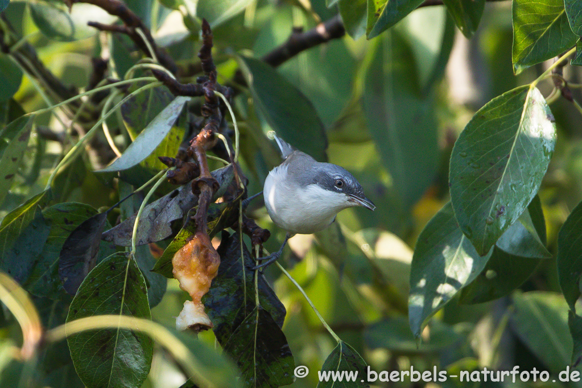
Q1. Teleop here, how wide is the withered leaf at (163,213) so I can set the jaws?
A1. 3.6 cm

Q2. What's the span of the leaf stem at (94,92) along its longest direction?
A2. 8.6 cm

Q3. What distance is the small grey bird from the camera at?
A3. 48.6 cm

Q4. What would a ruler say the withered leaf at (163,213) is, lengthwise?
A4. 8.6 cm

